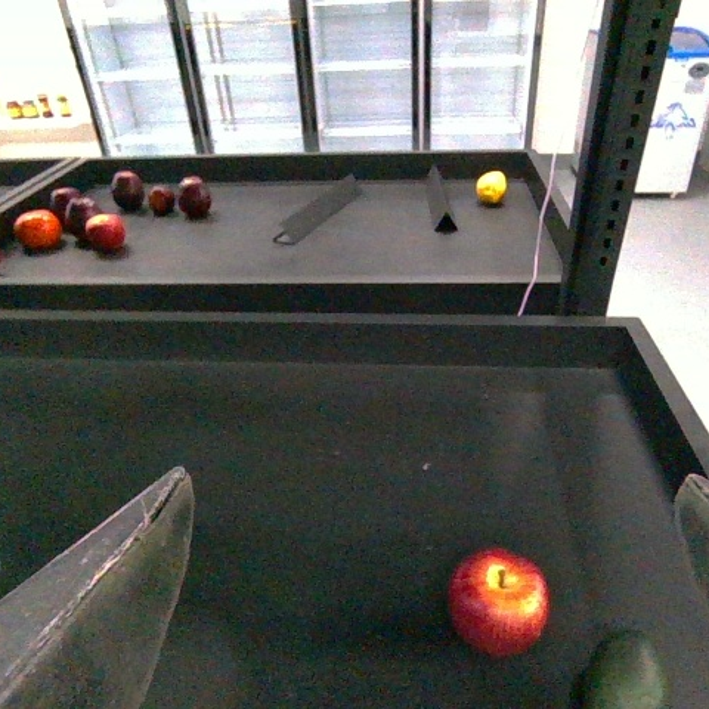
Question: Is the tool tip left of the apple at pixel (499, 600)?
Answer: Yes

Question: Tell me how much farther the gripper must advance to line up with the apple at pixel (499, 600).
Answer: 232mm forward.

